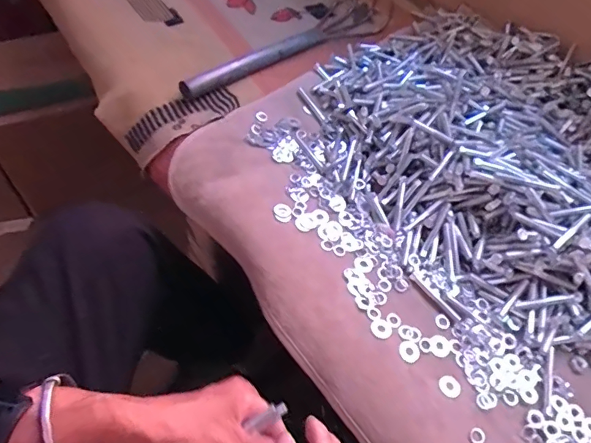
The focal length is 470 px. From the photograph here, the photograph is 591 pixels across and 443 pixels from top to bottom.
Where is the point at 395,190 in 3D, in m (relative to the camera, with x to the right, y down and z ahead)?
(0.100, -0.031, 0.461)

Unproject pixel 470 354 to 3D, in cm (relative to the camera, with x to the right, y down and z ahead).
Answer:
(14.8, 11.3, 39.0)

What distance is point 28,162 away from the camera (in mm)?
854

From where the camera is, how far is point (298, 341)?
1.299ft

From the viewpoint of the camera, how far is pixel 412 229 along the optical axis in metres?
0.444

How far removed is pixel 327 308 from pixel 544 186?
22.1 cm

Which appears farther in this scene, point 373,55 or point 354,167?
point 373,55

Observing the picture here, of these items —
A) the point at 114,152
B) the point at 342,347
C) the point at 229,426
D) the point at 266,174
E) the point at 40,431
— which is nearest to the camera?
the point at 40,431

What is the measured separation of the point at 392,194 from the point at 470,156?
0.082m

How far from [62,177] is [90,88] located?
0.778 feet

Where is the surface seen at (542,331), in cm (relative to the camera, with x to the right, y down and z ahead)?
(21.3, 9.5, 39.4)

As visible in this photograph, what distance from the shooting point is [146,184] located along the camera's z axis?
100.2 cm

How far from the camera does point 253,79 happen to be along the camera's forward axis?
1.826 feet

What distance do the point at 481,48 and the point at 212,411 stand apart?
0.532 m

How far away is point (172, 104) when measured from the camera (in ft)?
1.685

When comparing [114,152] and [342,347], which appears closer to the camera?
[342,347]

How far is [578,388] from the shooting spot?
0.382 metres

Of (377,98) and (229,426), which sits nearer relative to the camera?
(229,426)

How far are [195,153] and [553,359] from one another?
37.8 centimetres

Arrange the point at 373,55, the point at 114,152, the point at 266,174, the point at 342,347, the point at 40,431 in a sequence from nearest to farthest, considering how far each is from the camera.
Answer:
the point at 40,431 → the point at 342,347 → the point at 266,174 → the point at 373,55 → the point at 114,152

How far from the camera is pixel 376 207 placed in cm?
46.0

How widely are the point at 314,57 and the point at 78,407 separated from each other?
474mm

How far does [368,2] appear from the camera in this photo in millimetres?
646
